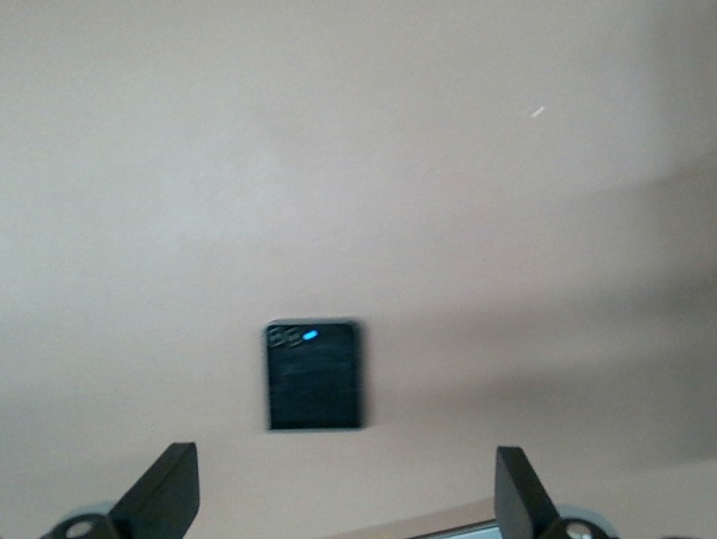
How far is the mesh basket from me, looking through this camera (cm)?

I can't answer that: there isn't a mesh basket in the photo.

